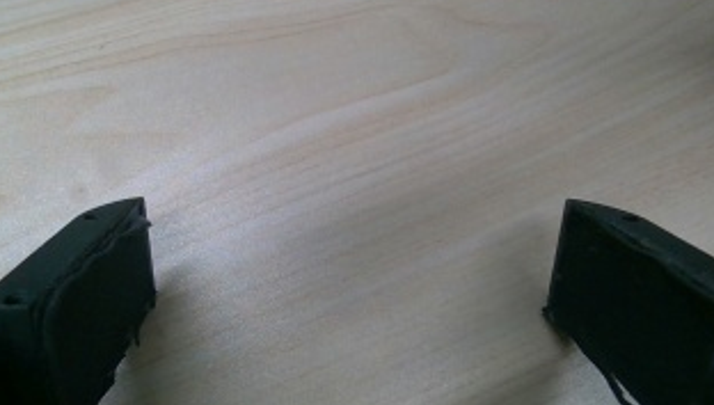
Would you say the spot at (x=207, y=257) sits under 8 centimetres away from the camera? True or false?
false
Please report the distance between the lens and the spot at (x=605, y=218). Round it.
9 centimetres
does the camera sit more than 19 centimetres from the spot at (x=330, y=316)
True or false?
false
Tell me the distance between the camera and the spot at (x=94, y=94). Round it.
12 centimetres
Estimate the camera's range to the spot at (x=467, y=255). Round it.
11 centimetres
